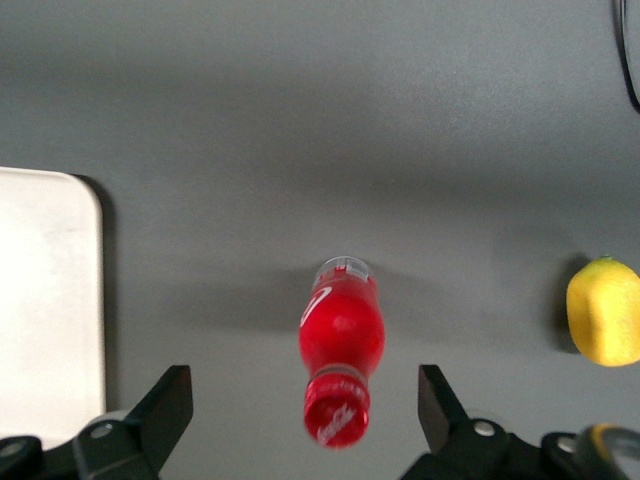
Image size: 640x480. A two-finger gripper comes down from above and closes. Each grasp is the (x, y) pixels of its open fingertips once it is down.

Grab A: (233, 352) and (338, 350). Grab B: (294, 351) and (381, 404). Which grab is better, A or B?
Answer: B

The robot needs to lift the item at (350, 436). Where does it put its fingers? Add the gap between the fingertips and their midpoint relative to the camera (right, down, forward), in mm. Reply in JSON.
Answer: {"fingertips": [[285, 378], [390, 380]], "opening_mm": 49, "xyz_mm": [6, 65, 180]}

